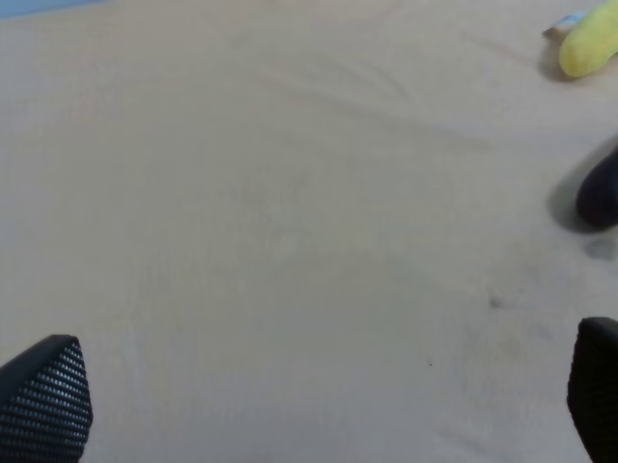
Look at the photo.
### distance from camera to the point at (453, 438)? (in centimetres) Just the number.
35.2

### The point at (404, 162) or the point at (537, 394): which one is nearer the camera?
point at (537, 394)

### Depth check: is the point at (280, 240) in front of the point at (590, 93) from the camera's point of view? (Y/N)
Y.

